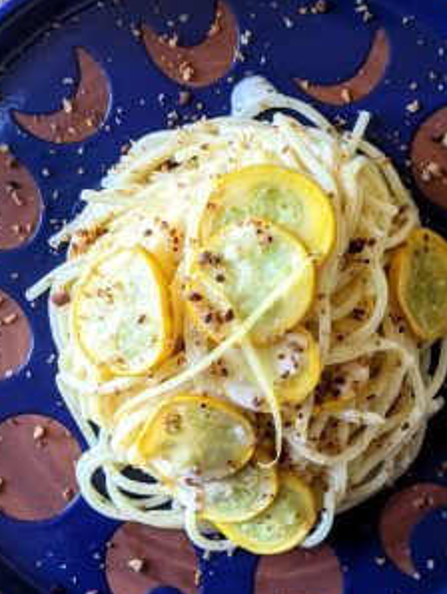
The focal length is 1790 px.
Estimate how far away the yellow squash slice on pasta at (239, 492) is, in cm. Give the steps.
Endpoints: (199, 514), (278, 476)
True size ≈ 2.7 cm
Size in pixels = √((278 - 199)² + (514 - 476)²) = 88 px
Depth = focal length × true size / size in pixels = 1790 × 2.7 / 88 = 54.9 cm
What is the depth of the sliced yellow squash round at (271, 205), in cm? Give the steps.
Endpoints: (204, 204), (337, 225)
True size ≈ 4.1 cm
Size in pixels = √((337 - 204)² + (225 - 204)²) = 135 px
Depth = focal length × true size / size in pixels = 1790 × 4.1 / 135 = 54.4 cm
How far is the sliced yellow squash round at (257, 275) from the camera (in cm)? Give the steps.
Endpoints: (182, 283), (315, 283)
True size ≈ 4.0 cm
Size in pixels = 315 - 182 = 133 px
Depth = focal length × true size / size in pixels = 1790 × 4.0 / 133 = 53.8 cm
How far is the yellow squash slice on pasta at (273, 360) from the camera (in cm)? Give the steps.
Endpoints: (222, 389), (321, 356)
True size ≈ 3.2 cm
Size in pixels = √((321 - 222)² + (389 - 356)²) = 104 px
Depth = focal length × true size / size in pixels = 1790 × 3.2 / 104 = 55.1 cm
